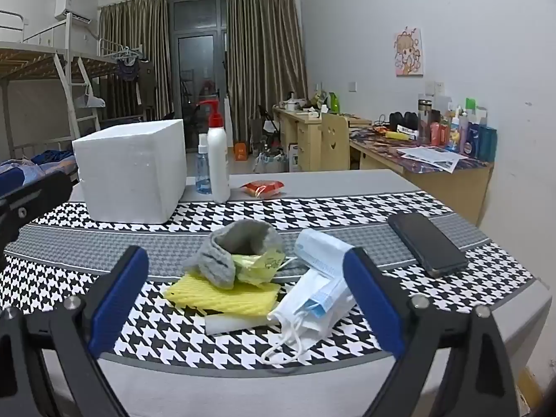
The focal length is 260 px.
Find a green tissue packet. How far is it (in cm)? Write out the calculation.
Pixel: (255, 270)
Edges: (236, 271), (280, 265)
Span in pixels = sqrt((280 - 236)^2 + (271 - 265)^2) = 44 px
Real span ≈ 4.5 cm
Distance from the camera = focal length * real span / span in pixels = 260 * 4.5 / 44 = 26.6 cm
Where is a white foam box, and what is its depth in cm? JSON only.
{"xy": [132, 168], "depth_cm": 39.1}
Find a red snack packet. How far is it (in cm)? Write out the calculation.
Pixel: (259, 189)
Edges: (243, 189), (280, 189)
Span in pixels = 280 - 243 = 37 px
Real span ≈ 7.8 cm
Distance from the camera = focal length * real span / span in pixels = 260 * 7.8 / 37 = 54.8 cm
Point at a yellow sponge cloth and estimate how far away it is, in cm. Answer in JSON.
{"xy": [192, 291], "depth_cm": 24.3}
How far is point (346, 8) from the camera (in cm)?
194.8
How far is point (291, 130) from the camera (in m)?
2.75
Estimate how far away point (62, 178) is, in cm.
11.8
